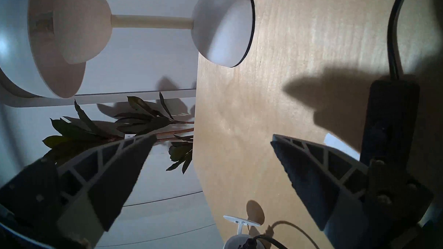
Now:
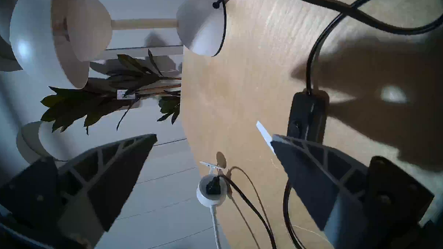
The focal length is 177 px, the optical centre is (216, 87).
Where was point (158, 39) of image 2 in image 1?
[169, 83]
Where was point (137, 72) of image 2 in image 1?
[147, 115]
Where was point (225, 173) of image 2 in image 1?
[263, 231]
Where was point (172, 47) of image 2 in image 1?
[185, 91]
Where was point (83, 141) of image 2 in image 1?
hidden
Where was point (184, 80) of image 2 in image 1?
[198, 111]
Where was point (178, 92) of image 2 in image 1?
[190, 137]
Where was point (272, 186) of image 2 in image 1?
hidden
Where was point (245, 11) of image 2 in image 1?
out of view
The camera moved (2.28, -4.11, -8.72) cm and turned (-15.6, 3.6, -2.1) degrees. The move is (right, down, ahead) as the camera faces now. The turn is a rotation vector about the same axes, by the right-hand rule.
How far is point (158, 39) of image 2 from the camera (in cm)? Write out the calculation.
In image 1: (169, 83)
Lens distortion: small
Corrected for the turn = (169, 83) rotated by (15.6, -3.6, 2.1) degrees = (155, 31)
Disparity in y = 31 - 39 = -8 px, too small to triangulate
Depth by eye ≈ 155.5 cm
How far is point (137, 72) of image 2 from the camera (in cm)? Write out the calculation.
In image 1: (147, 115)
Lens distortion: small
Corrected for the turn = (147, 115) rotated by (15.6, -3.6, 2.1) degrees = (134, 64)
Disparity in y = 64 - 72 = -8 px, too small to triangulate
Depth by eye ≈ 134.2 cm
